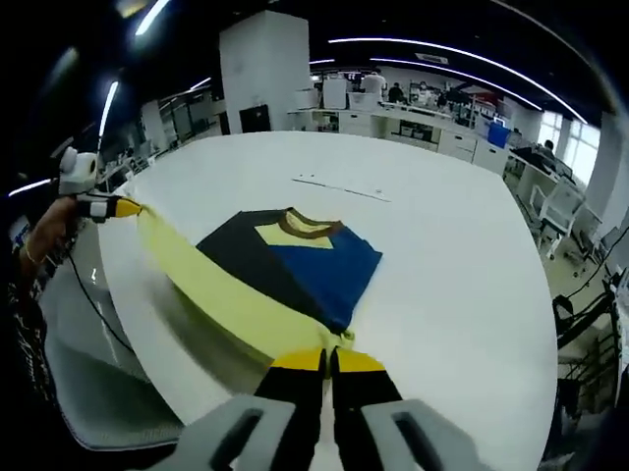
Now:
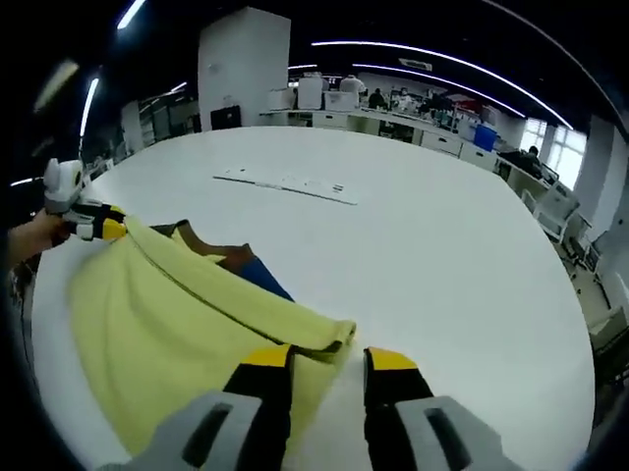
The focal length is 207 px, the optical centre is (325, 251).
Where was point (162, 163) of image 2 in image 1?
[225, 163]
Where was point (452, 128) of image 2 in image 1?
[471, 120]
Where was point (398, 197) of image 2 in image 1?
[414, 197]
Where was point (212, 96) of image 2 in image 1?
[238, 95]
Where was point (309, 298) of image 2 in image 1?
[375, 243]
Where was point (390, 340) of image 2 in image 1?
[410, 259]
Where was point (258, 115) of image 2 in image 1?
[286, 114]
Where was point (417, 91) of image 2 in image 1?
[435, 84]
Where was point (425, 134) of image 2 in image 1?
[442, 133]
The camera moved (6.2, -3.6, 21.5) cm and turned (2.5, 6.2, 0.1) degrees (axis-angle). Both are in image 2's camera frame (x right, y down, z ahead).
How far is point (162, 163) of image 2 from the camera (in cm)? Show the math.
Match in image 1: (225, 163)
Lens distortion: too large to triangulate
Depth by eye ≈ 51.2 cm
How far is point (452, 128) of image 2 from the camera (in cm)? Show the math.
Match in image 1: (471, 120)
Lens distortion: too large to triangulate
Depth by eye ≈ 386.2 cm
